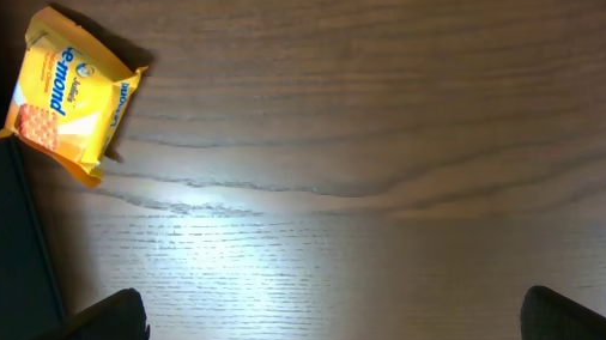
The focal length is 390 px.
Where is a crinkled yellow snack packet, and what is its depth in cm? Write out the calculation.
Pixel: (76, 85)
Opposite edges: (45, 152), (91, 36)
Span in pixels = sqrt((91 - 45)**2 + (152 - 36)**2) = 125 px
Actual span ~ 7.0 cm
Depth = focal length * actual span / span in pixels = 390 * 7.0 / 125 = 21.8 cm
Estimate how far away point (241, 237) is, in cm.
25.8
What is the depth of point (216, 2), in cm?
20.9
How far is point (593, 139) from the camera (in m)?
0.226
